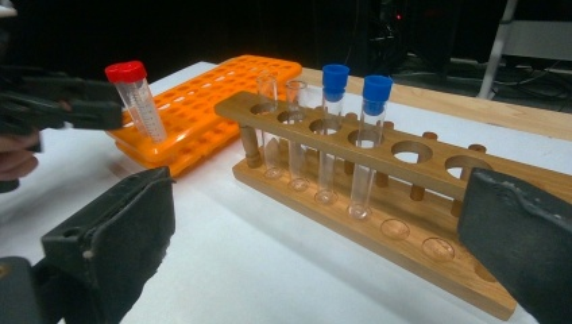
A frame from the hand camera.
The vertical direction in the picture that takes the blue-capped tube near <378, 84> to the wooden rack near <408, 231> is down.
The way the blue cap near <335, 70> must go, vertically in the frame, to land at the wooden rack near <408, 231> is down.
